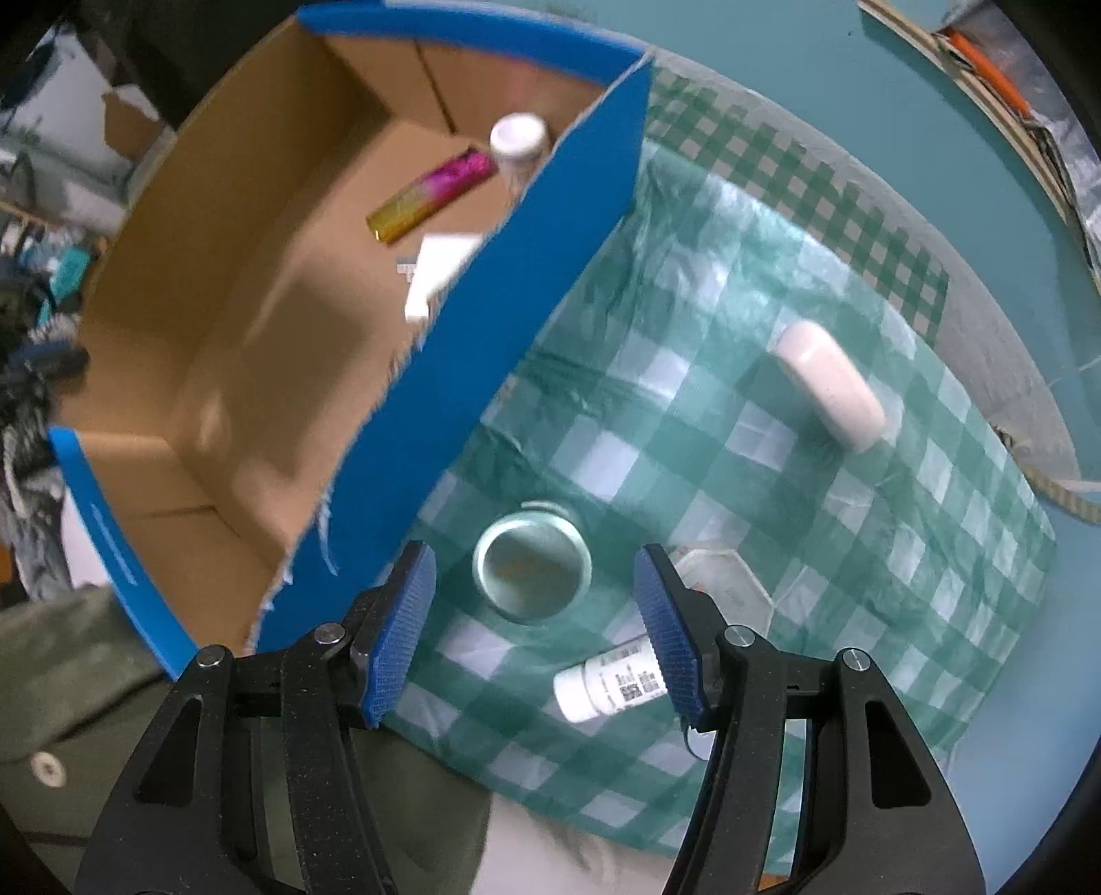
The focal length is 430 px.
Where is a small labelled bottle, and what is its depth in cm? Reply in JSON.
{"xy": [621, 679], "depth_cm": 17.1}
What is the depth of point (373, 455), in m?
0.12
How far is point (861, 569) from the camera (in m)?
0.18
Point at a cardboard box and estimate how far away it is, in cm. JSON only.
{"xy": [261, 420], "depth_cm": 22.6}
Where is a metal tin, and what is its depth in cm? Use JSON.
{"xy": [533, 560], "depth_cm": 14.4}
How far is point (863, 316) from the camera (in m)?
0.18
